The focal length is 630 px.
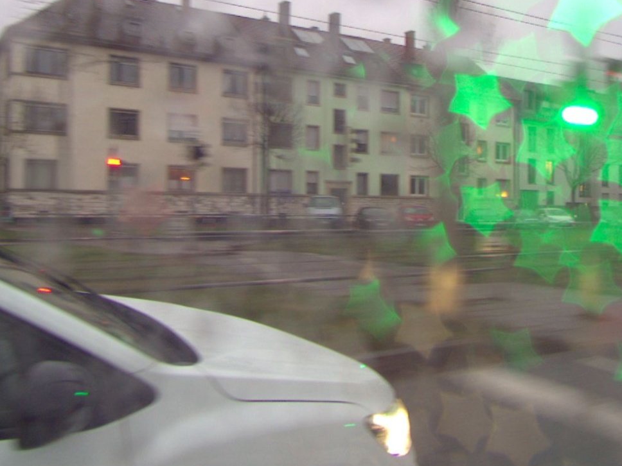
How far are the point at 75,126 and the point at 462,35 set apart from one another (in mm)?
32669

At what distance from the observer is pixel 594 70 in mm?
7928

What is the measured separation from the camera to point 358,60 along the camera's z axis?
1935 inches

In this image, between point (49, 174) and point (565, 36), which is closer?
point (565, 36)

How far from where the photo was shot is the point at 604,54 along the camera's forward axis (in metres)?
7.98

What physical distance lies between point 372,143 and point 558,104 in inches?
1590

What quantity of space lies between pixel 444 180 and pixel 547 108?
235 centimetres

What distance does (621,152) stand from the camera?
224ft

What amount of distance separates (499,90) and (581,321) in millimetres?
52259

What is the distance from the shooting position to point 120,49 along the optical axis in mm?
36679

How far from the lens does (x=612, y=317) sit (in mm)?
8140

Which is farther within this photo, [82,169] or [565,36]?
[82,169]

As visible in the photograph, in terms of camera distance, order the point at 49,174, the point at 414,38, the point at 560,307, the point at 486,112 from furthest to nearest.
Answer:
1. the point at 486,112
2. the point at 49,174
3. the point at 560,307
4. the point at 414,38

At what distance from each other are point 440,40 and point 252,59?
36238 millimetres

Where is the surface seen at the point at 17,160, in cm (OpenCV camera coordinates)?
(-1625, -388, 3369)

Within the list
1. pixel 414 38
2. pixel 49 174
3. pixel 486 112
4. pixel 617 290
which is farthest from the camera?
pixel 486 112

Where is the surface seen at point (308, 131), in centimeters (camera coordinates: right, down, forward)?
(-22, -703, 4517)

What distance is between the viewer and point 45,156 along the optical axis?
34.6 metres

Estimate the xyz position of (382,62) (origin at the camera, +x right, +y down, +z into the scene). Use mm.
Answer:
(5697, -13227, 50673)

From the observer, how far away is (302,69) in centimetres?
4417

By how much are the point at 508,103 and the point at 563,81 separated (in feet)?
169

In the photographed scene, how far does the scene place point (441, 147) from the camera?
22.7 ft

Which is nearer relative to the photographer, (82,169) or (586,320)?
(586,320)
